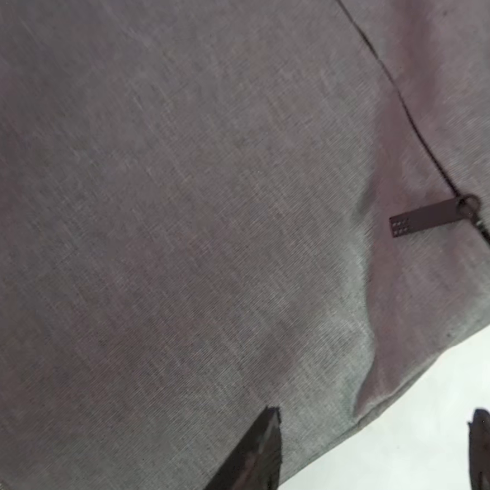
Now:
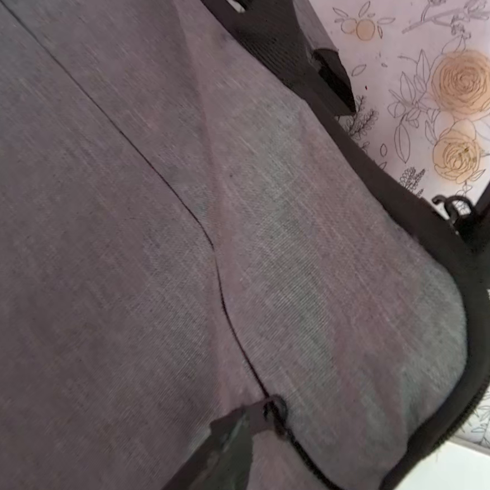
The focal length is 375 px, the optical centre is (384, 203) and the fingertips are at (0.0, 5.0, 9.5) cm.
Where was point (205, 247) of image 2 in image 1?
[383, 82]
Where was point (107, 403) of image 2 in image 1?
[280, 196]
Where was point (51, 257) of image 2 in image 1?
[232, 60]
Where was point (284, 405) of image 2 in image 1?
[478, 202]
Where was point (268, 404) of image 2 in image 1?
[461, 201]
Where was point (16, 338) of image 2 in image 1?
[197, 125]
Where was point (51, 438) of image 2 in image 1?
[226, 215]
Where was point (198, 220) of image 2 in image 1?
[377, 57]
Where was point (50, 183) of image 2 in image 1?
out of view
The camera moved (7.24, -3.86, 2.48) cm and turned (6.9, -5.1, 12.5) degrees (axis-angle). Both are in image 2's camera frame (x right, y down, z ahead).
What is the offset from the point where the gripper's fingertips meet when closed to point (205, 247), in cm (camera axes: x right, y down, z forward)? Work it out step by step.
Match in image 1: (383, 82)
Lens distortion: small
Without the rotation = (383, 82) rotated by (-6.9, 5.1, -12.5) degrees = (395, 129)
Parallax in x = 395 - 205 = 190 px
Pixels from centre = 395 - 384 = 11 px
Depth = (focal length * move right - pixels from centre * move ahead) / parallax = (375 * 7.24 - 11 * 2.48) / 190 = (2715 - 27.28) / 190 = 2687.72 / 190 = 14.1 cm
Right of the camera: about -6.7 cm
Down from the camera: about 1.5 cm
From the fingertips = (right, down, depth) - fingertips = (-6.7, 1.5, 14.1) - (0.0, 5.0, 9.5) = (-6.7, -3.5, 4.6) cm
Would closing now pinch that exact spot? no
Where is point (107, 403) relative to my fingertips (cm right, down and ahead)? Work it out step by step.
Match in image 1: (280, 196)
Lens distortion: small
Without the rotation = (280, 196) rotated by (-6.9, 5.1, -12.5) degrees = (320, 260)
Parallax in x = 320 - 107 = 213 px
Pixels from centre = 320 - 384 = -64 px
Depth = (focal length * move right - pixels from centre * move ahead) / parallax = (375 * 7.24 - (-64) * 2.48) / 213 = (2715 - (-158.72)) / 213 = 2873.72 / 213 = 13.5 cm
Right of the camera: about -10.0 cm
Down from the camera: about 6.7 cm
From the fingertips = (right, down, depth) - fingertips = (-10.0, 6.7, 13.5) - (0.0, 5.0, 9.5) = (-10.0, 1.7, 4.0) cm
Would closing now pinch that exact spot? no
